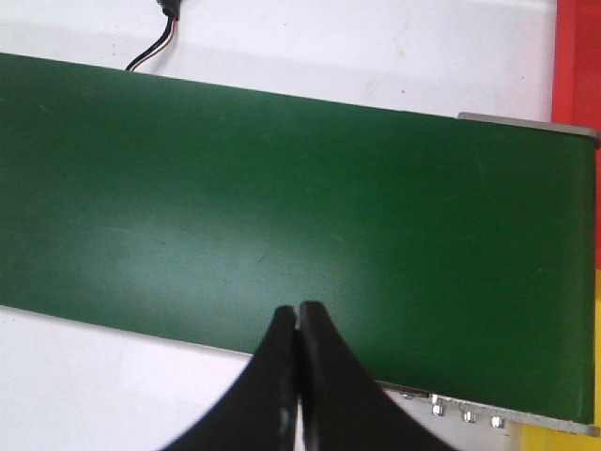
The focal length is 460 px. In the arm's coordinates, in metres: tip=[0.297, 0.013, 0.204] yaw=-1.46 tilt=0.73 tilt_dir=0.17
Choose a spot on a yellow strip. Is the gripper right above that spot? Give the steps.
Yellow strip: pixel (541, 436)
Spot straight below the gripper: (321, 368)
Offset right in the picture ≈ 0.120 m
Offset up in the picture ≈ -0.034 m
Picture right, in the arm's axes = (cos(yaw), sin(yaw)) = (cos(-1.46), sin(-1.46)) = (0.111, -0.994)
Picture up, in the arm's axes = (-sin(yaw), cos(yaw)) = (0.994, 0.111)
Move = offset right × picture right + offset up × picture up = 0.120 × (0.111, -0.994) + (-0.034) × (0.994, 0.111) = (-0.020, -0.123) m
New position = tip + move = (0.297, 0.013) + (-0.020, -0.123) = (0.277, -0.110) m
Length of the move = √((-0.020)² + (-0.123)²) = 0.125 m
Lined up (within 0.02 m)? 0.125 ≥ 0.02, so no
